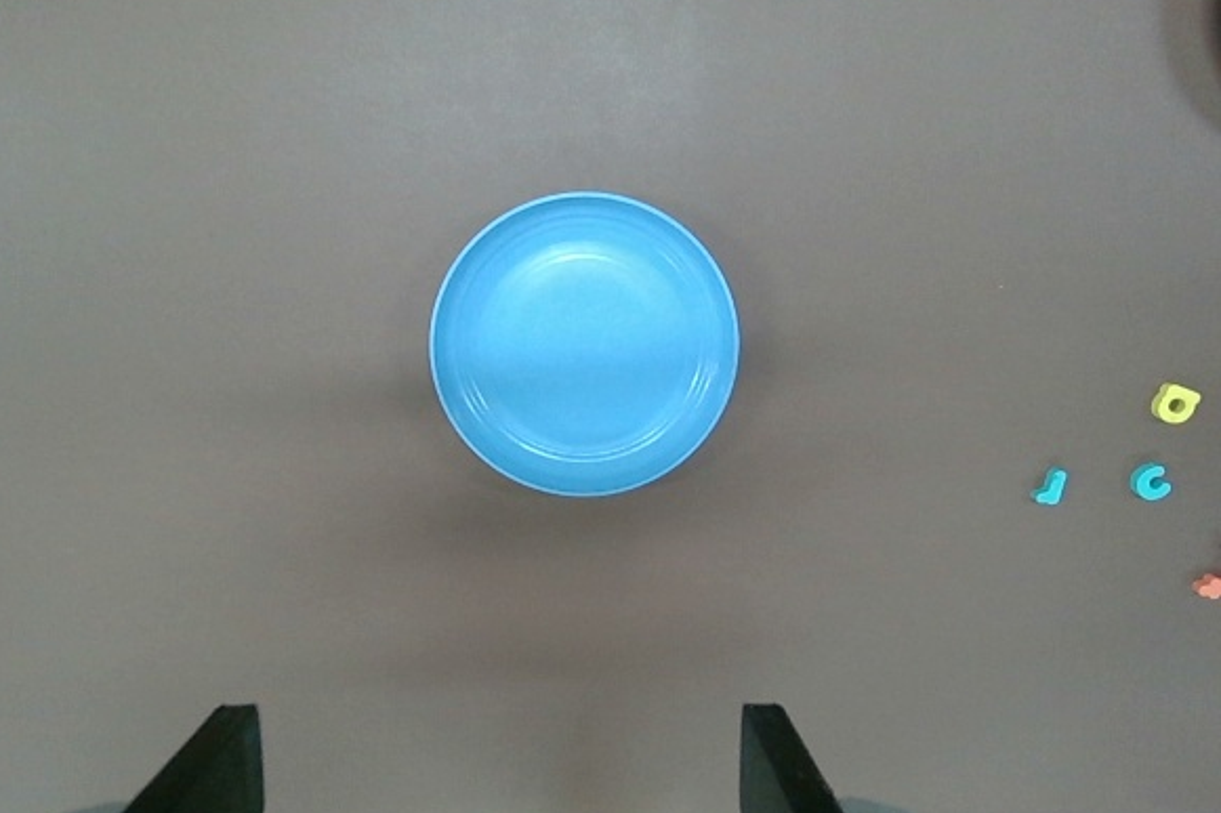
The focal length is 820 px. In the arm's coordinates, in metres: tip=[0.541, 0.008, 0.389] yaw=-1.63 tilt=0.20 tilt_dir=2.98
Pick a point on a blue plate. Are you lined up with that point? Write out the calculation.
Blue plate: pixel (583, 320)
Where the gripper would land: (550, 341)
Error right in the picture ≈ 0.022 m
Error up in the picture ≈ 0.014 m
Picture right, in the arm's axes = (cos(yaw), sin(yaw)) = (cos(-1.63), sin(-1.63)) = (-0.059, -0.998)
Picture up, in the arm's axes = (-sin(yaw), cos(yaw)) = (0.998, -0.059)
Move = error right * picture right + error up * picture up = 0.022 * (-0.059, -0.998) + 0.014 * (0.998, -0.059) = (0.013, -0.023) m
Goal = tip + move = (0.541, 0.008) + (0.013, -0.023) = (0.554, -0.015) m
Length of the move = sqrt(0.013^2 + (-0.023)^2) = 0.026 m
Lined up (within 0.02 m)? 0.026 >= 0.02, so no
